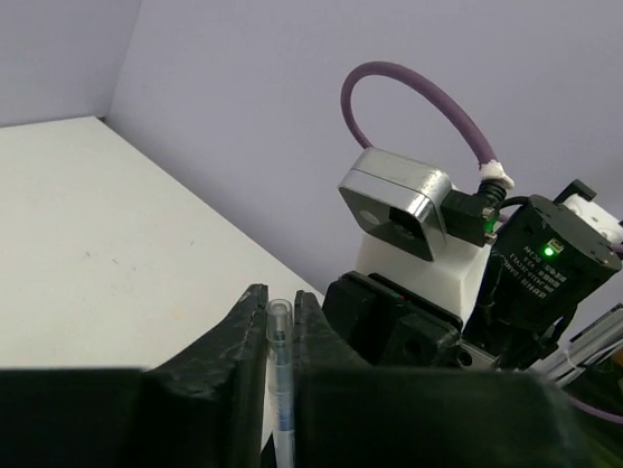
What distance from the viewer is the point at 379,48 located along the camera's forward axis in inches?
27.63

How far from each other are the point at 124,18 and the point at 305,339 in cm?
90.3

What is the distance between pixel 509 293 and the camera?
0.231 meters

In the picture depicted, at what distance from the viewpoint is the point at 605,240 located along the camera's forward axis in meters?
0.231

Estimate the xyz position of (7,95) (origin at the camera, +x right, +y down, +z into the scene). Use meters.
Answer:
(-0.495, -0.225, 0.703)

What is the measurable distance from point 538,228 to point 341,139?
1.898 feet

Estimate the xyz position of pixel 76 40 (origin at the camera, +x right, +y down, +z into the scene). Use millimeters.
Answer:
(-407, -334, 755)

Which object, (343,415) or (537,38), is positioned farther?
(537,38)

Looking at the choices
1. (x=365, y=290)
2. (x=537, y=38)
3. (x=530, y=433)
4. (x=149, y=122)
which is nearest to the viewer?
(x=530, y=433)

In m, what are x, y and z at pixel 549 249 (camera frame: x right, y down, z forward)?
(0.116, 0.007, 0.215)

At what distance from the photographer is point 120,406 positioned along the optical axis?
4.1cm

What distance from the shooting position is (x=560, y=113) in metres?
0.639

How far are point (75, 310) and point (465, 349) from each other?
508 mm

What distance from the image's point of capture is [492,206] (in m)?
0.167

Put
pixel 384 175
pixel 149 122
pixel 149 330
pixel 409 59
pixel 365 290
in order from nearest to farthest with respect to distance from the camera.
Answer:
pixel 384 175, pixel 365 290, pixel 149 330, pixel 409 59, pixel 149 122

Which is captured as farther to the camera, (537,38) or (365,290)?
(537,38)

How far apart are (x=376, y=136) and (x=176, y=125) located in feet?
1.334

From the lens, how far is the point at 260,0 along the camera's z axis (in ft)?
2.444

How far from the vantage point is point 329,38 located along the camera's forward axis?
72.5cm

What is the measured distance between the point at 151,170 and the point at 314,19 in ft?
1.346

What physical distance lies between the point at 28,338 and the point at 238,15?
604mm

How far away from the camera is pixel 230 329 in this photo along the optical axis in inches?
4.01

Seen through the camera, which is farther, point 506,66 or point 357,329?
point 506,66
